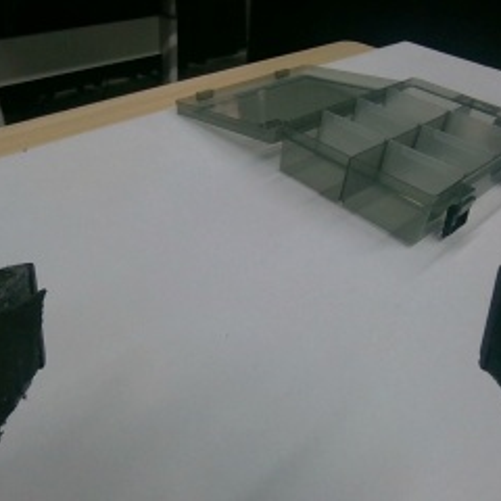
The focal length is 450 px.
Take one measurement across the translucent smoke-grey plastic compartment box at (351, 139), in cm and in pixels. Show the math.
True size: about 28.5 cm
Opposite edges: (208, 90), (488, 187)
Apparent size = sqrt((488 - 208)^2 + (187 - 90)^2) = 296 px
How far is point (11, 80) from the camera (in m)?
1.596
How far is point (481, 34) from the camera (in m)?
0.759
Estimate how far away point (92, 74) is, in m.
2.143
